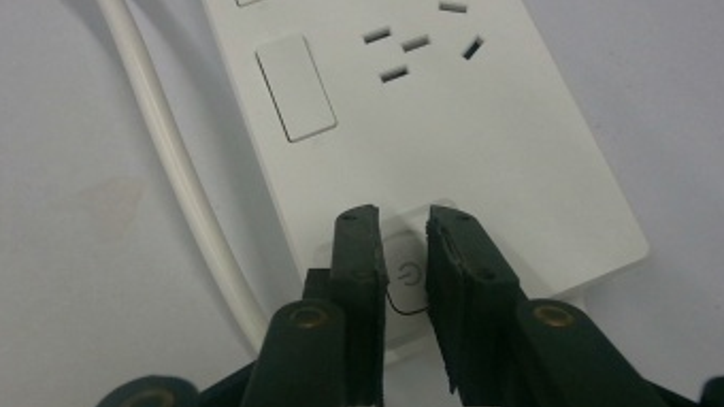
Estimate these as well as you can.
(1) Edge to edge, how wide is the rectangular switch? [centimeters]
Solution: 1.4cm
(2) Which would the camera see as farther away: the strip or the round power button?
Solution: the strip
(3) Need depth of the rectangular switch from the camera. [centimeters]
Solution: 12.5cm
